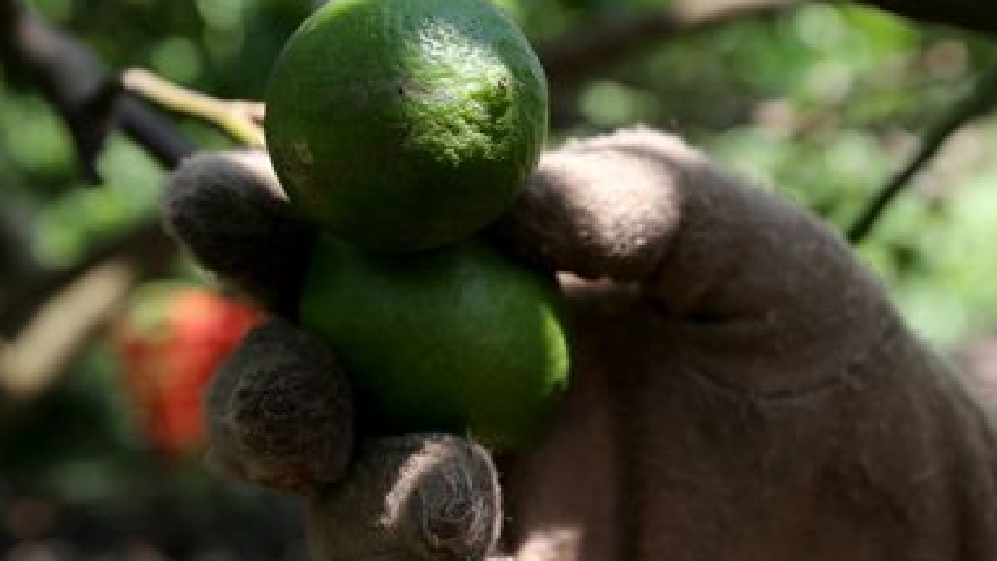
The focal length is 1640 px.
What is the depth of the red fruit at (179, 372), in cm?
92.9
